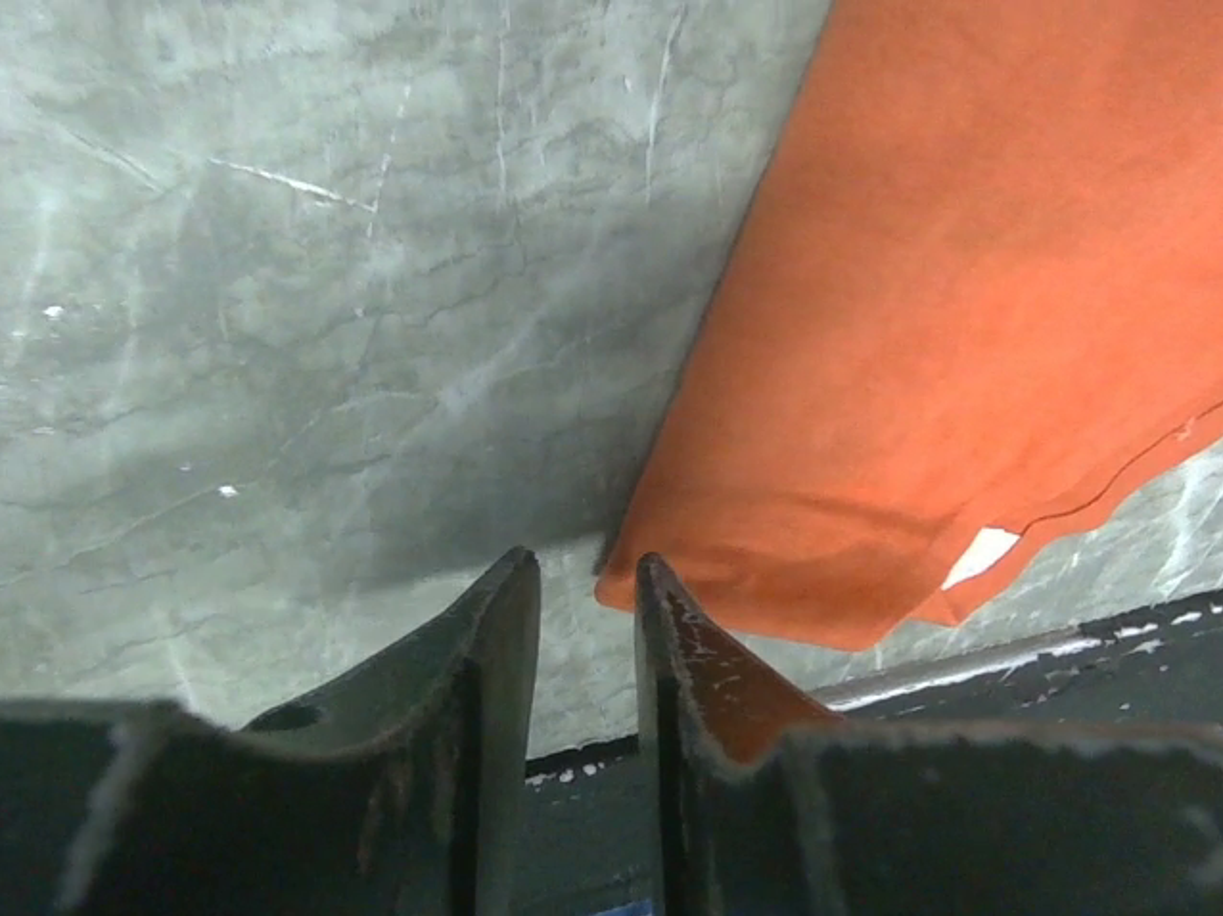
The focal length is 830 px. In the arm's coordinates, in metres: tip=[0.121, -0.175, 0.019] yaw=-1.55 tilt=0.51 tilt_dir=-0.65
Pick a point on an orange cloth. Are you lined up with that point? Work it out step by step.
Orange cloth: at (1085, 234)
Where the gripper would land: (567, 529)
Offset right in the image ≈ 0.095 m
Offset up in the image ≈ 0.053 m
Image right, in the arm's axes = (cos(yaw), sin(yaw)) = (cos(-1.55), sin(-1.55)) = (0.021, -1.000)
Image up, in the arm's axes = (-sin(yaw), cos(yaw)) = (1.000, 0.021)
Move = offset right * image right + offset up * image up = 0.095 * (0.021, -1.000) + 0.053 * (1.000, 0.021) = (0.055, -0.094) m
Target = tip + move = (0.121, -0.175) + (0.055, -0.094) = (0.176, -0.269) m
Length of the move = sqrt(0.055^2 + (-0.094)^2) = 0.109 m
Lined up (within 0.02 m)? 0.109 >= 0.02, so no
